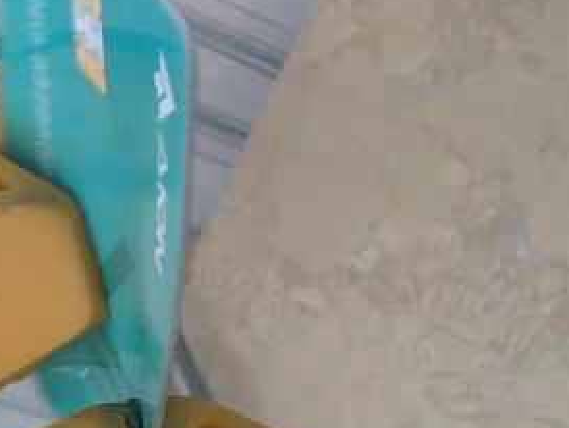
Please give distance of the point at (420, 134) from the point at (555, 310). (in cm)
15.6 cm
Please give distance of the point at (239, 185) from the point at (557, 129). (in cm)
32.2 cm
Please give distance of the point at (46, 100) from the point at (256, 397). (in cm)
49.6 cm
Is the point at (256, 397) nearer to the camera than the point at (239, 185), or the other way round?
the point at (256, 397)
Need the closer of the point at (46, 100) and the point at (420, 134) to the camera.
the point at (46, 100)
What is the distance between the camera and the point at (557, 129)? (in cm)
42.1 cm
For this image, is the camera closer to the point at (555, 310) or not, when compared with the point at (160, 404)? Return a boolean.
false
